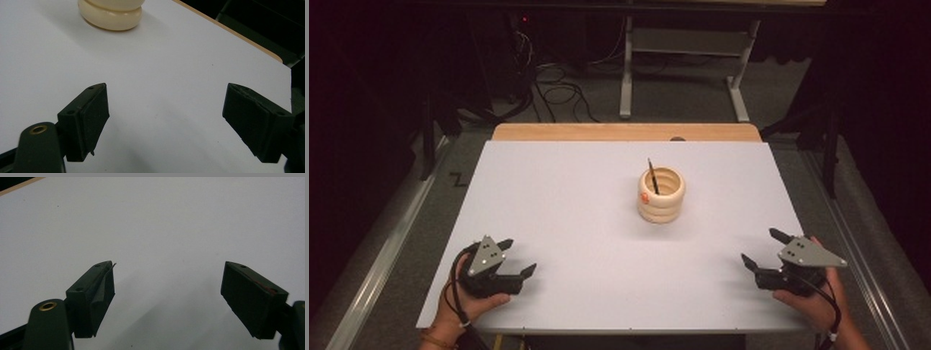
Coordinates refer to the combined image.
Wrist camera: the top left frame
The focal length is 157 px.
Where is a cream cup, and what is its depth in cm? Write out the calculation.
Location: (111, 12)
Endpoints: (81, 15), (141, 15)
Span in the image = 141 - 81 = 60 px
True span ~ 9.1 cm
Distance = focal length * true span / span in the image = 157 * 9.1 / 60 = 23.8 cm
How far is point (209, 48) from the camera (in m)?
0.295
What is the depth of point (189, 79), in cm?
22.3
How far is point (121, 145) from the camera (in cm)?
14.1
